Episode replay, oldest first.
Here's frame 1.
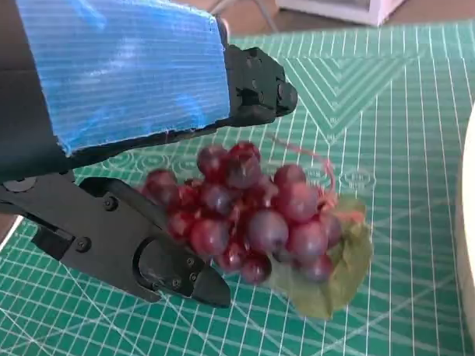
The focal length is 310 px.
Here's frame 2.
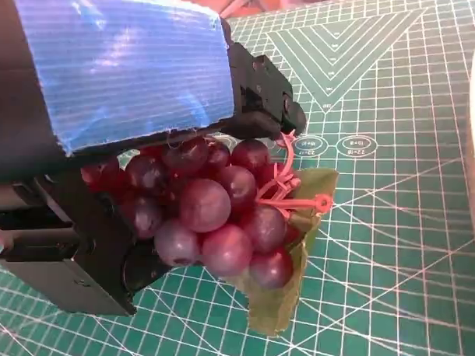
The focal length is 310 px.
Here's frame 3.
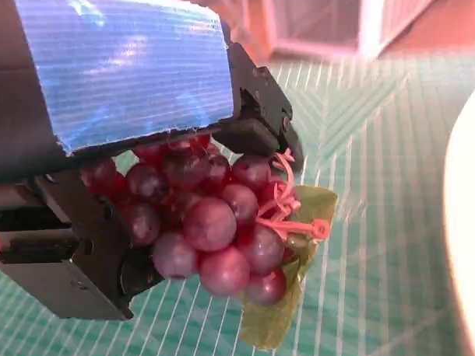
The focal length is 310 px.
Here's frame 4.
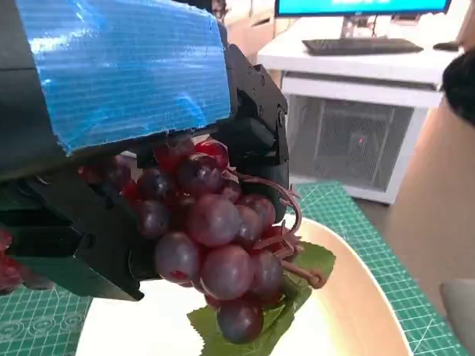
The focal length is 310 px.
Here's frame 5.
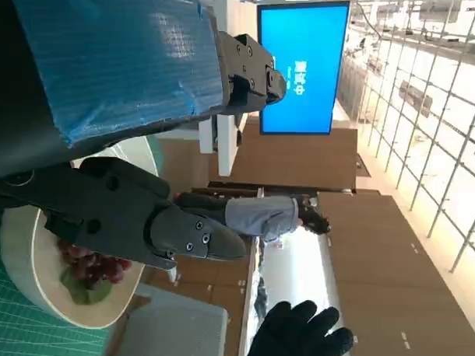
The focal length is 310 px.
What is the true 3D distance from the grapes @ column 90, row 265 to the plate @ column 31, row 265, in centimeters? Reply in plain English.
The grapes @ column 90, row 265 and the plate @ column 31, row 265 are 12.0 cm apart.
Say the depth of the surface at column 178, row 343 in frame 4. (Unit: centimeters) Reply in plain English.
Along the camera's viewing axis, the surface at column 178, row 343 in frame 4 is 25.9 cm out.
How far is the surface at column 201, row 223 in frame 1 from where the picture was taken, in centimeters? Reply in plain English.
The surface at column 201, row 223 in frame 1 sits 13.9 cm from the camera.
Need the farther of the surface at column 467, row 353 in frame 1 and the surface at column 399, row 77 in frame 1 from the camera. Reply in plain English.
Out of the surface at column 467, row 353 in frame 1 and the surface at column 399, row 77 in frame 1, the one further from the camera is the surface at column 399, row 77 in frame 1.
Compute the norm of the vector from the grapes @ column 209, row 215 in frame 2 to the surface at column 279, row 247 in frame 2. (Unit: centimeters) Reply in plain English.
Straight-line distance, the grapes @ column 209, row 215 in frame 2 to the surface at column 279, row 247 in frame 2: 3.2 cm.
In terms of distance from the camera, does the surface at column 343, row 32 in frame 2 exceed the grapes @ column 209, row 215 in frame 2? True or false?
True.
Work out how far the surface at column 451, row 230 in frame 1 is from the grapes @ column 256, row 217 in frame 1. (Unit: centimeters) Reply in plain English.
As the crow flies, the surface at column 451, row 230 in frame 1 to the grapes @ column 256, row 217 in frame 1 is 11.0 cm.
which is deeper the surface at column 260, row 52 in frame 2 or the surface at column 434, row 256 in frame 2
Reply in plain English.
Ranking the surface at column 260, row 52 in frame 2 and the surface at column 434, row 256 in frame 2 by depth, the farther comes out as the surface at column 260, row 52 in frame 2.
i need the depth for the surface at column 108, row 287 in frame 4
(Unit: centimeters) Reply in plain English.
From the lens, the surface at column 108, row 287 in frame 4 is about 9.0 cm away.
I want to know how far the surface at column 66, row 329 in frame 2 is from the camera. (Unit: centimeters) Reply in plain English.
The photo places the surface at column 66, row 329 in frame 2 at a depth of 15.3 cm.
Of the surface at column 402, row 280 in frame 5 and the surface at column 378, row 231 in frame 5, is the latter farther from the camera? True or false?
True.
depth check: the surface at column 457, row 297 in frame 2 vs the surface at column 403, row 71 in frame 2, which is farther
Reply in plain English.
Of the two, the surface at column 457, row 297 in frame 2 and the surface at column 403, row 71 in frame 2, the farther is the surface at column 403, row 71 in frame 2.
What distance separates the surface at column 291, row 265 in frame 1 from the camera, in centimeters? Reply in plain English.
The photo places the surface at column 291, row 265 in frame 1 at a depth of 15.2 cm.
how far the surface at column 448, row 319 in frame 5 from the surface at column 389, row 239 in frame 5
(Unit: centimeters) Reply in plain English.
Measured point to point, the surface at column 448, row 319 in frame 5 and the surface at column 389, row 239 in frame 5 are 78.1 cm apart.
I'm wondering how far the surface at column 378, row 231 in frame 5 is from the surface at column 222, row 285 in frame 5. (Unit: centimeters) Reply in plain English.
Measured in 3D, the distance from the surface at column 222, row 285 in frame 5 to the surface at column 378, row 231 in frame 5 is 159.3 cm.
